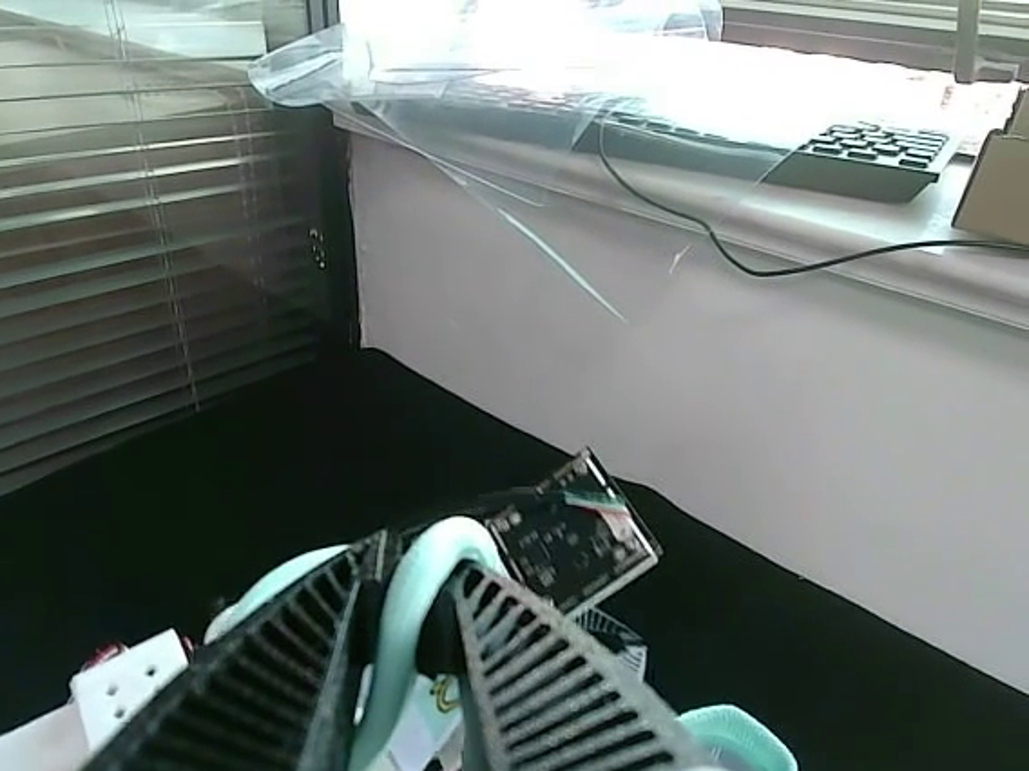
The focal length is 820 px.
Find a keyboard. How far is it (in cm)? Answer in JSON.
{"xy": [857, 158], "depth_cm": 48.4}
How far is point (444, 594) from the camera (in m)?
0.12
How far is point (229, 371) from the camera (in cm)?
83.4
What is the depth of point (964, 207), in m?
0.42
